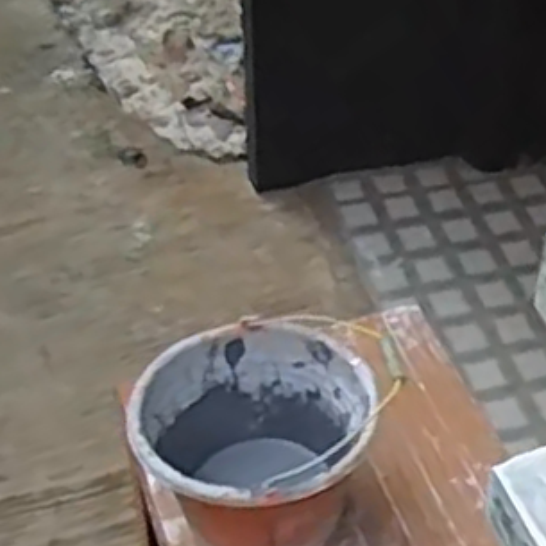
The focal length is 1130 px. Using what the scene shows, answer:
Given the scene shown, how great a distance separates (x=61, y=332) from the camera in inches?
89.39

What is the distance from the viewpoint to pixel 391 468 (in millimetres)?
1448

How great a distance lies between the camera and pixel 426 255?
7.887 feet

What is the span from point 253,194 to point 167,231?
0.252m

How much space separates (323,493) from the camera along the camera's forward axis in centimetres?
122.6

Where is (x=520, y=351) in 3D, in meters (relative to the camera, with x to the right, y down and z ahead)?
(0.487, 0.155, 2.189)

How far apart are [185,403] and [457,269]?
1125mm

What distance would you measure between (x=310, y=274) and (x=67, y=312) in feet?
1.647

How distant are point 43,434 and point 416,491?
3.193ft

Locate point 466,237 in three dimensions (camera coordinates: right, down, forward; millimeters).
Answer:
(425, -79, 2462)

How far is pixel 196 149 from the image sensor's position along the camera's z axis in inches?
113.04

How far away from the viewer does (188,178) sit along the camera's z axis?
2691 millimetres

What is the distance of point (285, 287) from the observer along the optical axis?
7.805 feet

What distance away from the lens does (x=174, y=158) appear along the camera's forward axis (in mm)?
2765

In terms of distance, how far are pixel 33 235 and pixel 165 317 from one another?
1.125 ft

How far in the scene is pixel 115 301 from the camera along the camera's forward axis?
2.308 metres

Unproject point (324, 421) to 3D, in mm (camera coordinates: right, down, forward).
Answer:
(65, 188, 1418)
